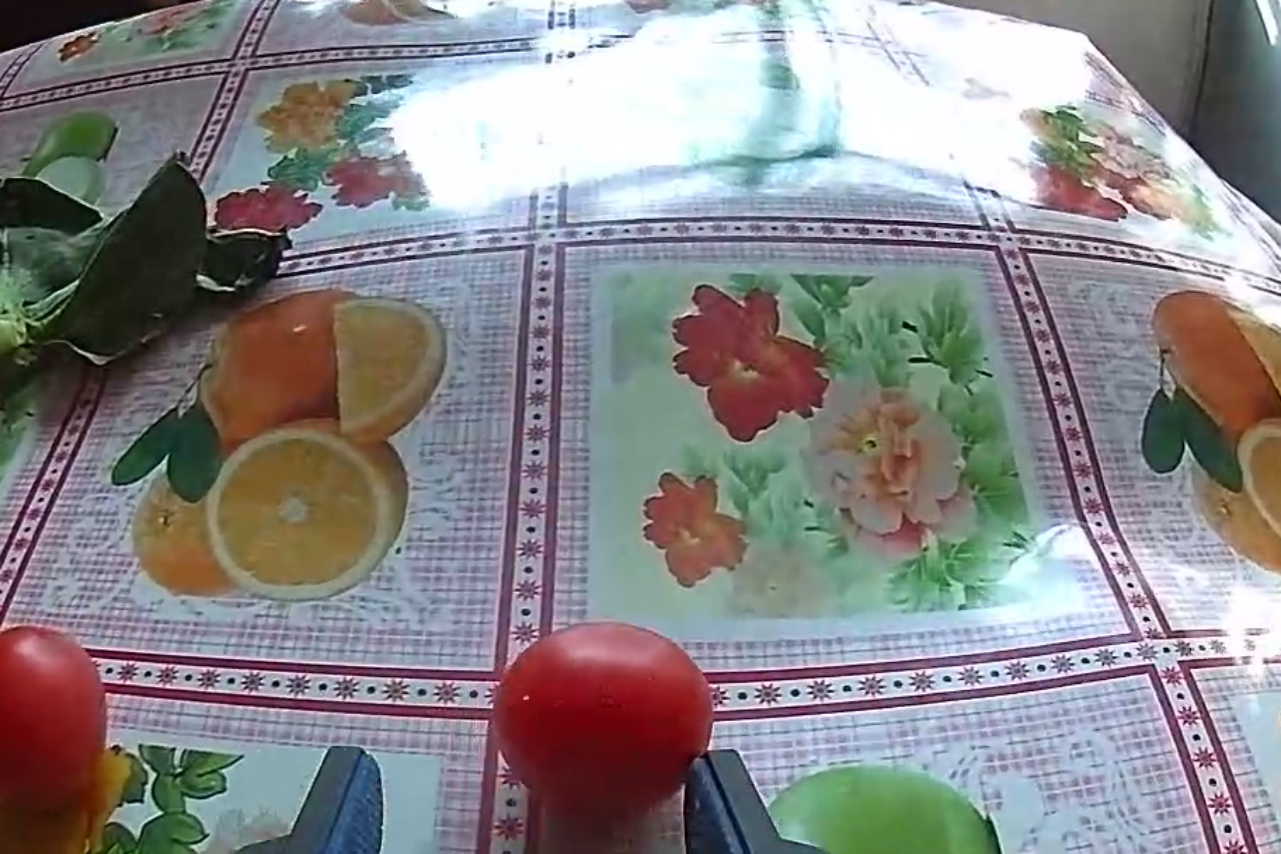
- An arrow in the image starts at the green fruit at (x=902, y=833) and ends at the red tomato at (x=598, y=713). Ignoring vertical movement, which way does it point, left or right?
= left
- To shift a zoomed-in viewing window from the green fruit at (x=902, y=833) over to the red tomato at (x=598, y=713), would the window move right or left?
= left
